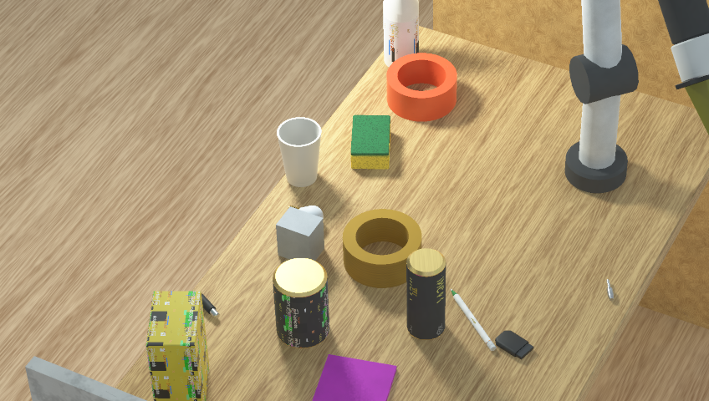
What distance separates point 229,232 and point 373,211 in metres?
0.953

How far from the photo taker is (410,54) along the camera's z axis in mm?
3071

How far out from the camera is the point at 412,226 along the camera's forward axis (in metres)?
2.788

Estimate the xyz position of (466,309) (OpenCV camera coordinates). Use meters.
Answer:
(0.157, 0.152, 2.721)

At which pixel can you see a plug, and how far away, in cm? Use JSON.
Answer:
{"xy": [513, 344], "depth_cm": 267.0}

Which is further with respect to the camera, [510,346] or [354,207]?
[354,207]

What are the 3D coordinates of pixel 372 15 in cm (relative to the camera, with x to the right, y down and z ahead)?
(3.9, -39.9, 420.5)

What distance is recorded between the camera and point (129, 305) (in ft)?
11.788

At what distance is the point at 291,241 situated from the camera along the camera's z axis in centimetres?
278.6

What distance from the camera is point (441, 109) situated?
9.914ft

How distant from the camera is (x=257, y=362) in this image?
105.14 inches

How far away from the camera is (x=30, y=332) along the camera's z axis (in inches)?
139.69

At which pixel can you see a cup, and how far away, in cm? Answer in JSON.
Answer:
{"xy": [300, 149], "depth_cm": 286.1}

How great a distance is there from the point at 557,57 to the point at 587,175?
0.444 meters

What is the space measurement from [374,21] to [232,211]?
0.649 m

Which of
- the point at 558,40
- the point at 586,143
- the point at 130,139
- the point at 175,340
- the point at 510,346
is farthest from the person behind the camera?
the point at 130,139

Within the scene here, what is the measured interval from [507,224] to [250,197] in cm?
103.3

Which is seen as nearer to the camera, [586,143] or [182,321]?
[182,321]

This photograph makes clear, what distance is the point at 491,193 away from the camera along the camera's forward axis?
2905mm
